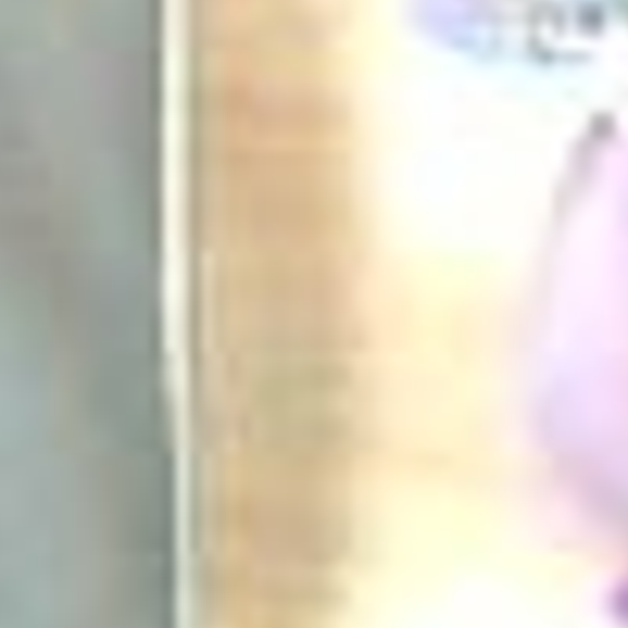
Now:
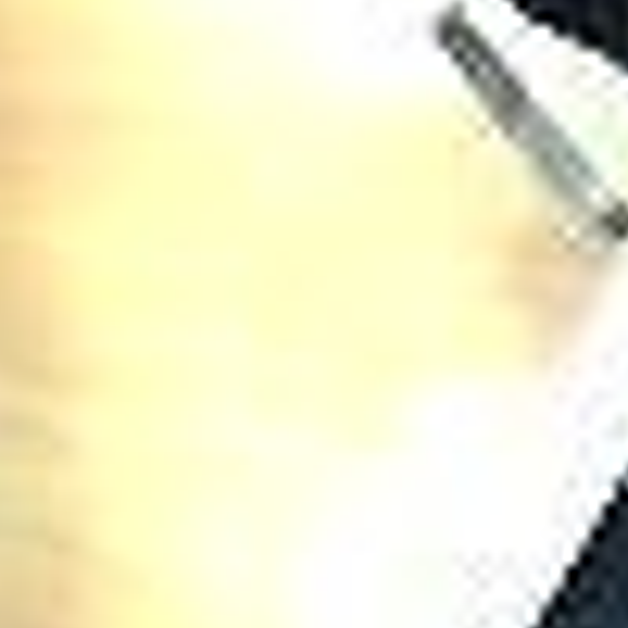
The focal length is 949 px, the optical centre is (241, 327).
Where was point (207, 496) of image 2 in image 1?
[429, 401]
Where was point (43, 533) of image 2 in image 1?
[316, 438]
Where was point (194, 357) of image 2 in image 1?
[431, 328]
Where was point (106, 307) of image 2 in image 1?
[381, 305]
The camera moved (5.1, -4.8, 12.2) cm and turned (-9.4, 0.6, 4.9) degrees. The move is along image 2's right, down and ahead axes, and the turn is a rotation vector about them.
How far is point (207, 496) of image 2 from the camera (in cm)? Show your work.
In image 1: (429, 401)
Lens distortion: small
Without the rotation = (429, 401) rotated by (9.4, -0.6, -4.9) degrees = (418, 229)
Disparity in y = 229 - 496 = -267 px
Pixels from centre = 229 - 327 = -98 px
Depth = (focal length × move down - pixels from centre × move ahead) / disparity = (949 × (-4.8) - (-98) × 12.2) / (-267) = (-4555.2 - (-1195.6)) / (-267) = -3359.6 / (-267) = 12.6 cm
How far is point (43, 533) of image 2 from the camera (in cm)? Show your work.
In image 1: (316, 438)
Lens distortion: small
Without the rotation = (316, 438) rotated by (9.4, -0.6, -4.9) degrees = (308, 276)
Disparity in x = 308 - 43 = 265 px
Pixels from centre = 308 - 241 = 67 px
Depth = (focal length × move right - pixels from centre × move ahead) / disparity = (949 × 5.1 - 67 × 12.2) / 265 = (4839.9 - 817.4) / 265 = 4022.5 / 265 = 15.2 cm
